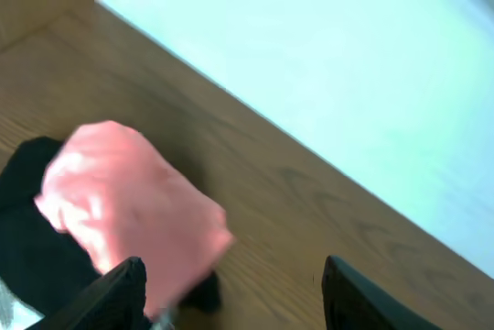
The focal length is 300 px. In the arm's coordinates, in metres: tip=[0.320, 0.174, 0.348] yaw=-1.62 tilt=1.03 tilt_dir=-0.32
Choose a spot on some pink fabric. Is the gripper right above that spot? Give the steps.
Pink fabric: pixel (117, 198)
Spot straight below the gripper: (111, 315)
Gap right in the picture ~ -0.029 m (measured parallel to the ground, though from here the point appears right of the landing spot)
Gap up in the picture ~ 0.093 m
Picture right, in the arm's axes = (cos(yaw), sin(yaw)) = (cos(-1.62), sin(-1.62)) = (-0.049, -0.999)
Picture up, in the arm's axes = (-sin(yaw), cos(yaw)) = (0.999, -0.049)
Move = gap right * picture right + gap up * picture up = -0.029 * (-0.049, -0.999) + 0.093 * (0.999, -0.049) = (0.094, 0.024) m
Target = tip + move = (0.320, 0.174) + (0.094, 0.024) = (0.414, 0.198) m
Length of the move = sqrt(0.094**2 + 0.024**2) = 0.097 m
Lined up (within 0.02 m)? 0.097 >= 0.02, so no
